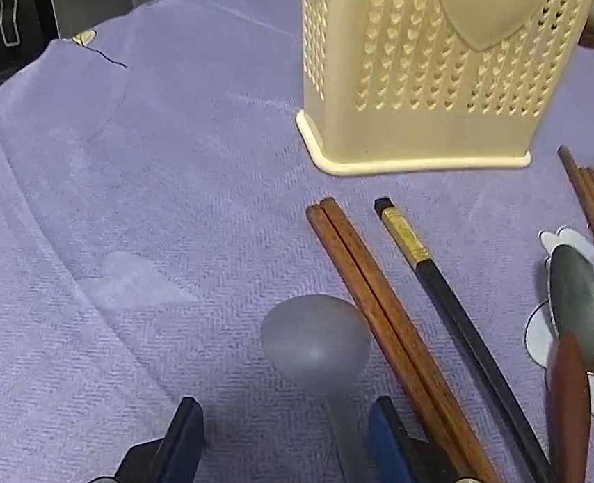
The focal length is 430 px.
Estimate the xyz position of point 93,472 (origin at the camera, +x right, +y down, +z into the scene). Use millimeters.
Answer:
(-63, 69, 106)

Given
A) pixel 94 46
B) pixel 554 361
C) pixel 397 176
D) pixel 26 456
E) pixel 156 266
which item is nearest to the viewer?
pixel 26 456

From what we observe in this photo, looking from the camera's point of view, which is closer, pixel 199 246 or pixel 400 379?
pixel 400 379

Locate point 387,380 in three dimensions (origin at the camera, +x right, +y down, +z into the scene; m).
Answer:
(0.030, 0.045, 0.133)

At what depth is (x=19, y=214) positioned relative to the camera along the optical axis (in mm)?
183

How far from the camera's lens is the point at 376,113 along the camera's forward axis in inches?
7.30

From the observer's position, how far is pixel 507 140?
21.0cm

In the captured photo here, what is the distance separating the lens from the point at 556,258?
0.151m

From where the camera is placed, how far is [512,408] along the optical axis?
0.116m

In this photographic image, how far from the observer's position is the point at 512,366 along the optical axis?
0.137 metres

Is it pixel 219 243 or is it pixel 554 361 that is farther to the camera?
pixel 219 243

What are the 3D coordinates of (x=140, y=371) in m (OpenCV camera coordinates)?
(-0.053, 0.043, 0.131)

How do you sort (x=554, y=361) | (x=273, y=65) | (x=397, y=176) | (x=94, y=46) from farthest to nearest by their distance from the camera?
(x=94, y=46)
(x=273, y=65)
(x=397, y=176)
(x=554, y=361)

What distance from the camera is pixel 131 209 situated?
0.185 metres

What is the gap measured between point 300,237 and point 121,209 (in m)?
0.083

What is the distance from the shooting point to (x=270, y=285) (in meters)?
0.158

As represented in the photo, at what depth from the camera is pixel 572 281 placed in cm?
14.4

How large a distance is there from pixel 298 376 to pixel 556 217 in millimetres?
160

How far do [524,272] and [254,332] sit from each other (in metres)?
0.118

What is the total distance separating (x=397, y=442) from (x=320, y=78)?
15.7 centimetres

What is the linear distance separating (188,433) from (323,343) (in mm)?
58

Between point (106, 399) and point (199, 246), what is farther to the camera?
point (199, 246)

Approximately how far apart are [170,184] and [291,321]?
94mm
